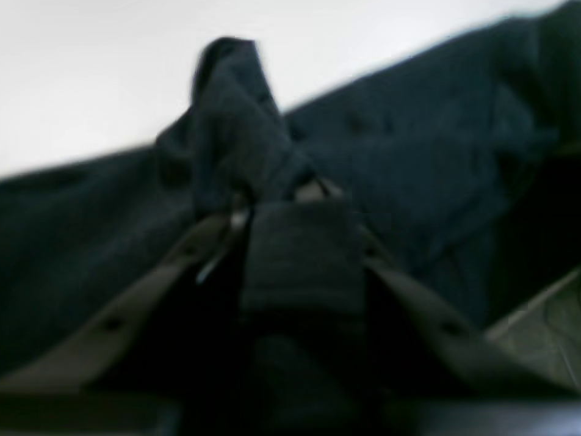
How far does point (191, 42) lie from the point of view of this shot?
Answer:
0.196 metres.
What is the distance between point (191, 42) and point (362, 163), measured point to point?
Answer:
0.124 metres.
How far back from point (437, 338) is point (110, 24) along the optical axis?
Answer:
0.126 metres.
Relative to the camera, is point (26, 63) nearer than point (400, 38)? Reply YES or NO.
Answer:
YES.
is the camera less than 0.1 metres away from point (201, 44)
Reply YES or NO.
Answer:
NO.
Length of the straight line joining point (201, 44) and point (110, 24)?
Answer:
0.052 metres.
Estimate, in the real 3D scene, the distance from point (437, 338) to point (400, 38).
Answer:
0.222 metres.
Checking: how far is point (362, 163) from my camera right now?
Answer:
0.186 metres.
